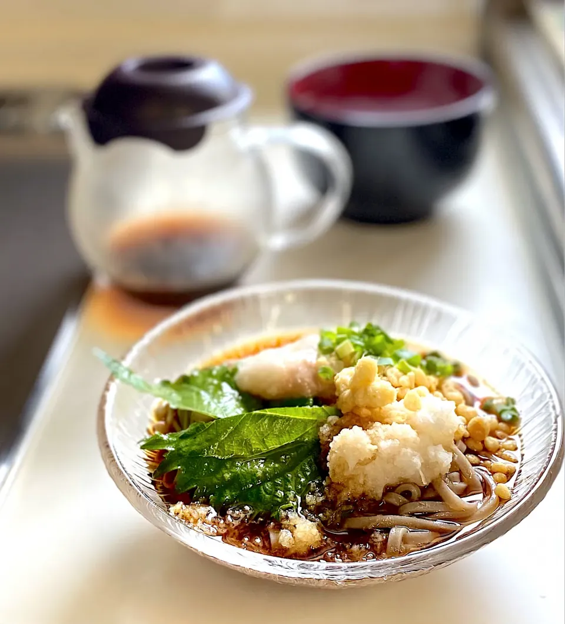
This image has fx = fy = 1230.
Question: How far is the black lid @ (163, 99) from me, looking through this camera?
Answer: 63.0 cm

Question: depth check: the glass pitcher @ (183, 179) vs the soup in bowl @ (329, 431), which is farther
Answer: The glass pitcher

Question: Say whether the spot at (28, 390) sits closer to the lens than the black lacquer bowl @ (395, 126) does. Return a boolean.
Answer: True

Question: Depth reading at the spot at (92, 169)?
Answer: 65.9 cm

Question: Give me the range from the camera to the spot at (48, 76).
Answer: 95.8 cm

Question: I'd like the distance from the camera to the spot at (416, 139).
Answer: 70.0 cm

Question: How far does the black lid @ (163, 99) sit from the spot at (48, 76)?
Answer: 35.8 cm

